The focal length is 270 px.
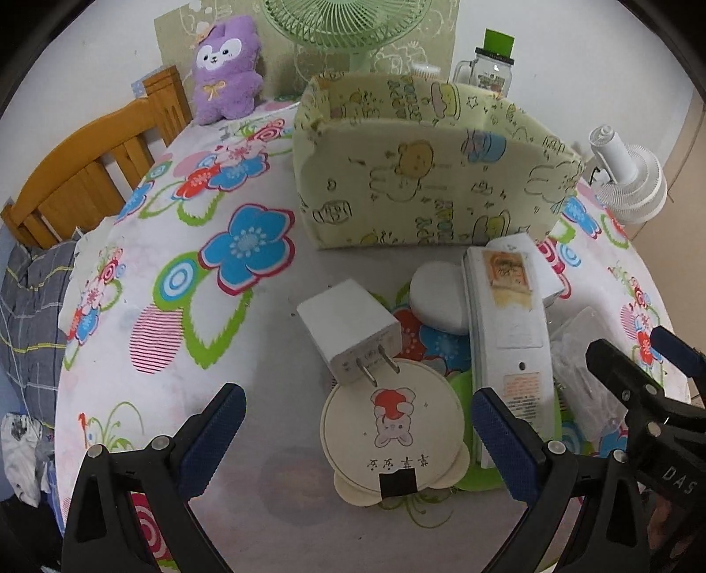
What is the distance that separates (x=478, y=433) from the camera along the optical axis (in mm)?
97

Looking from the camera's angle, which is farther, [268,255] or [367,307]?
[268,255]

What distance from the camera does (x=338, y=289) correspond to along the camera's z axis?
15.0 cm

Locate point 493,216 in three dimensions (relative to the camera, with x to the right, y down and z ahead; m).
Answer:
(0.095, -0.064, 0.164)

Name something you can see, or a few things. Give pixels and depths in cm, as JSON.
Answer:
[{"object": "round card coaster", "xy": [392, 430], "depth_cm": 12.4}]

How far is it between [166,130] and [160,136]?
50 mm

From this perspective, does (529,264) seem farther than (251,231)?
No

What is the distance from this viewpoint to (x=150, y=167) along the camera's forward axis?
1.462ft

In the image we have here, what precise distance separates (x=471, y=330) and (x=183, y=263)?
0.722ft

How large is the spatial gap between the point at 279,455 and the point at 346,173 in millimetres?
156

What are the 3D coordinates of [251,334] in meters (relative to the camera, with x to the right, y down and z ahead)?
(-0.066, 0.017, 0.162)

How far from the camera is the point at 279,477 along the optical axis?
0.12 metres

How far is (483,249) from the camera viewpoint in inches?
5.58

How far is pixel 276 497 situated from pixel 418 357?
0.378 feet

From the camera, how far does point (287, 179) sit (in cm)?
24.2

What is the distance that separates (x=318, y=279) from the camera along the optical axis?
0.18 m

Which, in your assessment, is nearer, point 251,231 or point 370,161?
point 370,161

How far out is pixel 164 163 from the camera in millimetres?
290
